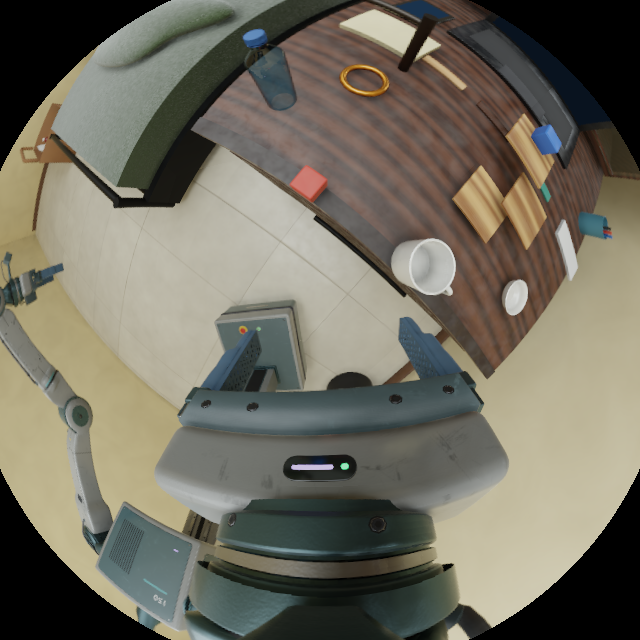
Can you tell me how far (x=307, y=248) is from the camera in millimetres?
1151

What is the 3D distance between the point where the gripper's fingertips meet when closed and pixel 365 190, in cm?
34.8

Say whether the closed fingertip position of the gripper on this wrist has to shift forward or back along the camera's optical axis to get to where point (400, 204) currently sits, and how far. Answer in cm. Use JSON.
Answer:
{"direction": "forward", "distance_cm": 20.8}

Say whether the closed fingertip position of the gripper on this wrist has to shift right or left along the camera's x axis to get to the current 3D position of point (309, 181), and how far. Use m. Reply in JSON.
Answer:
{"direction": "left", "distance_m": 0.025}

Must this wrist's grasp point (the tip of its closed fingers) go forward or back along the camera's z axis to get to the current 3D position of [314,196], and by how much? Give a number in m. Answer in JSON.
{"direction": "forward", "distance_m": 0.173}

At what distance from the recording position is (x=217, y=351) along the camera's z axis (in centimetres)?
146.6

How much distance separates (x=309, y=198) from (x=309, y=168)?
5.7cm

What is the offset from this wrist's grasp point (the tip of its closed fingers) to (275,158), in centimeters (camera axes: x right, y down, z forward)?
(-9.6, -33.8, 17.3)

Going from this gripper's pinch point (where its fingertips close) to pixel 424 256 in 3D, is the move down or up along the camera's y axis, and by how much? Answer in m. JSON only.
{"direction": "up", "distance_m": 0.148}

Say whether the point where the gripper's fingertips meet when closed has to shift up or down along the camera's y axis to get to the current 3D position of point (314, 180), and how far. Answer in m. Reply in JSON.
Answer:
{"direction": "up", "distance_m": 0.255}

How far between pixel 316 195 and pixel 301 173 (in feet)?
0.168

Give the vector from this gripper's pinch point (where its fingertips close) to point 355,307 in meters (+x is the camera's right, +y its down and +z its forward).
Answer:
(0.210, -0.088, 1.122)

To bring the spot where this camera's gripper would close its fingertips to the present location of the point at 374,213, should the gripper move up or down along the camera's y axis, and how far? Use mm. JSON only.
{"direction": "up", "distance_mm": 227}

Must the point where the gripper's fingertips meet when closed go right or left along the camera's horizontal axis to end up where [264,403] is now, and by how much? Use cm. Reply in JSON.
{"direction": "left", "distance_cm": 2.6}

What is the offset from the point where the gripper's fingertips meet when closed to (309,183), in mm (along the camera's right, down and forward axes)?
(-25, -250, 155)

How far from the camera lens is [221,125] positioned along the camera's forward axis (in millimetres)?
298

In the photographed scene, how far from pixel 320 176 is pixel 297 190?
0.157ft

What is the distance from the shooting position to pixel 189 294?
1286mm

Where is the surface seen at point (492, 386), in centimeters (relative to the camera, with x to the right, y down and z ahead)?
(84.7, 32.6, 76.7)

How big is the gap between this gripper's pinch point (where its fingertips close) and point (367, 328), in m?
1.215
